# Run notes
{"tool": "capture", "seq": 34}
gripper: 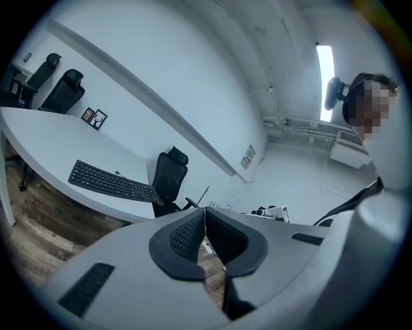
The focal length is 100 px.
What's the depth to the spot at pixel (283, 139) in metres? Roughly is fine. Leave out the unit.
2.3
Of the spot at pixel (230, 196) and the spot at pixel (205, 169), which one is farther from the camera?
spot at pixel (230, 196)
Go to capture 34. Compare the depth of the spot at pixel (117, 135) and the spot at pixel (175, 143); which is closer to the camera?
spot at pixel (117, 135)
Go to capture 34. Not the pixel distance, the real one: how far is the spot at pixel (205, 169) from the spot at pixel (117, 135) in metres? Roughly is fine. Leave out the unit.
1.4
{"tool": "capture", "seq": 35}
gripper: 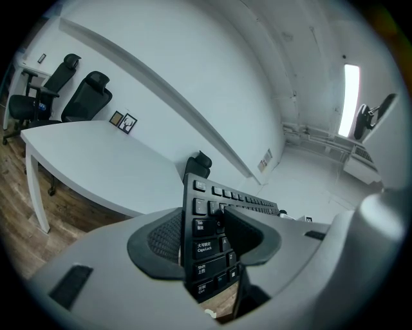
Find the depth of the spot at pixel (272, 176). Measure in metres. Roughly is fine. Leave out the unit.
1.3
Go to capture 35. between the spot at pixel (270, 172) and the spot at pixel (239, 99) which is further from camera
spot at pixel (270, 172)
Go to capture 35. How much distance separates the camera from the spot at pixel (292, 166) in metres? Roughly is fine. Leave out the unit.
1.2
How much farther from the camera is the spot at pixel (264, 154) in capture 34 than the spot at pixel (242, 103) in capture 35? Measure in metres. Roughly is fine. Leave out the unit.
1.9
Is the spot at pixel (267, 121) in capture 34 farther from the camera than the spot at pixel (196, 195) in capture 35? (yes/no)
Yes
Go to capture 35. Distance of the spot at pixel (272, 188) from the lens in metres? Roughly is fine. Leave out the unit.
1.4
